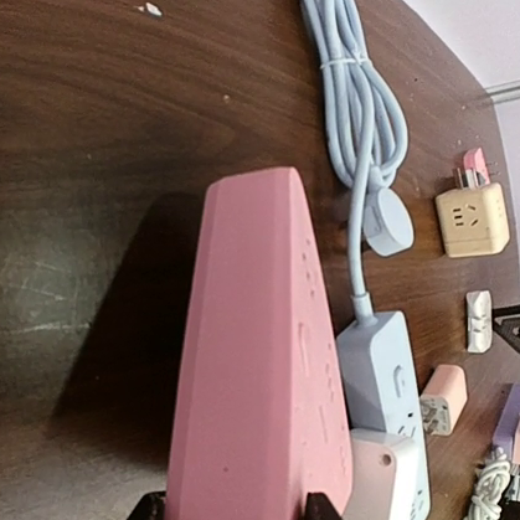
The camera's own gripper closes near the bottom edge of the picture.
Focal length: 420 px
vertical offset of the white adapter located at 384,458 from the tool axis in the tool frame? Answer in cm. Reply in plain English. The up/down offset of the white adapter located at 384,458 from the tool axis, in gripper coordinates, is 6.3 cm down.
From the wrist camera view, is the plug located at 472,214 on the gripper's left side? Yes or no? no
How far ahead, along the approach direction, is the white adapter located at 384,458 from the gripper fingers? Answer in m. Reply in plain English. The remaining forward travel before the fingers are even with the white adapter located at 384,458 is 0.075 m.
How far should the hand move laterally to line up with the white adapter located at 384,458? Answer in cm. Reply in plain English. The horizontal offset in the image from the tool tip to the white adapter located at 384,458 is 7.6 cm to the right.
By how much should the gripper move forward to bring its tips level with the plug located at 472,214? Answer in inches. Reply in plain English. In the gripper's forward direction, the gap from the tips to the plug located at 472,214 measures 10.1 in.
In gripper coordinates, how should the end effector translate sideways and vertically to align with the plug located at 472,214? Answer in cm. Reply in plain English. To center the plug located at 472,214 on the tool axis, the gripper moves 20.7 cm to the right and 2.3 cm up.
